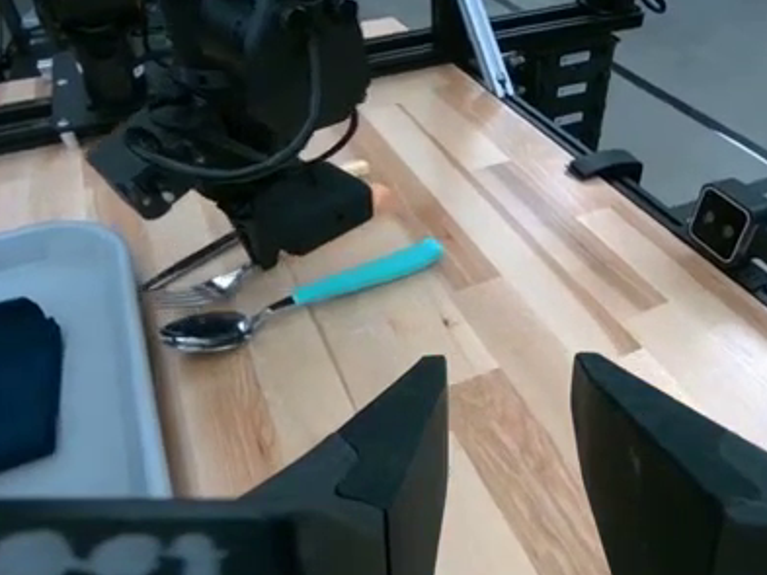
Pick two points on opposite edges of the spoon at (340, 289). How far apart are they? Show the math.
Actual span ≈ 18.4 cm
Edges: (169, 345), (438, 258)
Span in pixels = √((438 − 169)² + (345 − 258)²) = 283 px
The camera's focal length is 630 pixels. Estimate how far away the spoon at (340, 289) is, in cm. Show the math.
Distance from the camera = focal length × actual span ÷ span in pixels = 630 × 18.4 ÷ 283 = 41.0 cm
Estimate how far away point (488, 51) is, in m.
0.687
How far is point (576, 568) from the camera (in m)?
0.291
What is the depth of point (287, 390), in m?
0.370
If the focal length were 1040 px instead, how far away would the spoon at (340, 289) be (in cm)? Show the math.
Distance from the camera = focal length × actual span ÷ span in pixels = 1040 × 18.4 ÷ 283 = 67.6 cm
